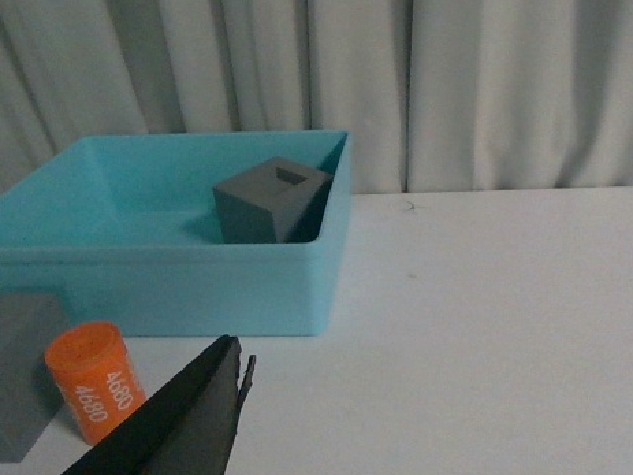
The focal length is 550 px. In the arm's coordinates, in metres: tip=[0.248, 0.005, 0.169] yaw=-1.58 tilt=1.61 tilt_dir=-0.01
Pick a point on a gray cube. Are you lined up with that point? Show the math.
Gray cube: at (8, 399)
Spot straight below the gripper: below the picture
Offset right in the picture ≈ -0.282 m
Offset up in the picture ≈ 0.192 m
Picture right, in the arm's axes = (cos(yaw), sin(yaw)) = (cos(-1.58), sin(-1.58)) = (-0.009, -1.000)
Picture up, in the arm's axes = (-sin(yaw), cos(yaw)) = (1.000, -0.009)
Move = offset right × picture right + offset up × picture up = -0.282 × (-0.009, -1.000) + 0.192 × (1.000, -0.009) = (0.195, 0.280) m
New position = tip + move = (0.248, 0.005) + (0.195, 0.280) = (0.443, 0.285) m
Length of the move = √(0.195² + 0.280²) = 0.341 m
Lined up (within 0.02 m)? 0.341 ≥ 0.02, so no
